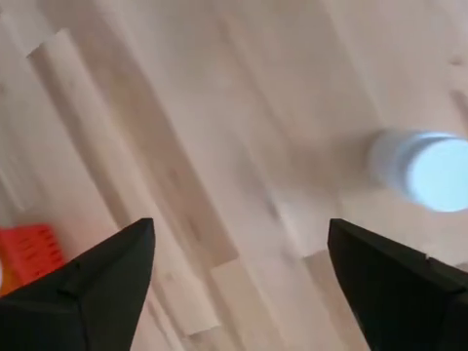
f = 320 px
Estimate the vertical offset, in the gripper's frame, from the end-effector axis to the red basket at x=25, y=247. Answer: Down 87 millimeters
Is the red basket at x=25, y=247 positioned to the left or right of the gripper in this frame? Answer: Left
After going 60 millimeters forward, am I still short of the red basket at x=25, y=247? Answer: Yes
